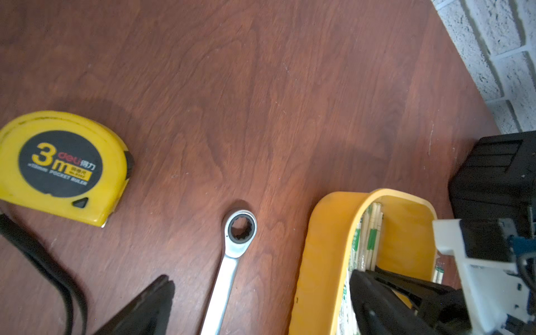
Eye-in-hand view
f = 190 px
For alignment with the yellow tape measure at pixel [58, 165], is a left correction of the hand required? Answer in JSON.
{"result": true}

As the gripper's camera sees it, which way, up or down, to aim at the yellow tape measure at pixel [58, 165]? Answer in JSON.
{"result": "up"}

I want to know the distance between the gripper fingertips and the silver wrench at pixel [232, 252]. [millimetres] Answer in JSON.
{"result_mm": 79}

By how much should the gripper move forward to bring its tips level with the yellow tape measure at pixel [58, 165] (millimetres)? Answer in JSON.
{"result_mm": 29}

